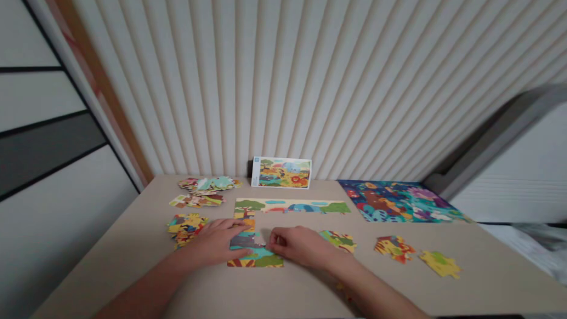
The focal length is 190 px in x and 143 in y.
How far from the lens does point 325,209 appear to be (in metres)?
0.486

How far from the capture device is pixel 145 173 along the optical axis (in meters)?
0.549

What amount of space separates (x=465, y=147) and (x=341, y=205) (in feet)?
1.372

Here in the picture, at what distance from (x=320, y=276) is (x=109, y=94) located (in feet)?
2.186

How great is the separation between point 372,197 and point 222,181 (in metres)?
0.443

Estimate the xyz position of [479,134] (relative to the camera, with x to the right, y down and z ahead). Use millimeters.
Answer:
(520, -83, 589)

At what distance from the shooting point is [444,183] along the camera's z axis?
641 millimetres

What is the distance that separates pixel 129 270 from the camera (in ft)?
0.784

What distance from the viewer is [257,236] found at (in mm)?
374

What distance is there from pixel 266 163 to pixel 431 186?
55.5cm

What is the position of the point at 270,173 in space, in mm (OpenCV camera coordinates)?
(-39, 55, 556)

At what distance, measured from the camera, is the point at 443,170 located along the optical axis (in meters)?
0.659

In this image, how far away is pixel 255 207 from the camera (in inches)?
18.21

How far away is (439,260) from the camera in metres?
0.388

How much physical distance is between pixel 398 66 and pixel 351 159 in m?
0.861

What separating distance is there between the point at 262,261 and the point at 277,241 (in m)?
0.058

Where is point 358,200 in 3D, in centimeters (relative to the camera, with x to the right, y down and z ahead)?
(21.4, 15.7, 55.5)

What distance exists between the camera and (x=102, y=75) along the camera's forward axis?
0.389 metres
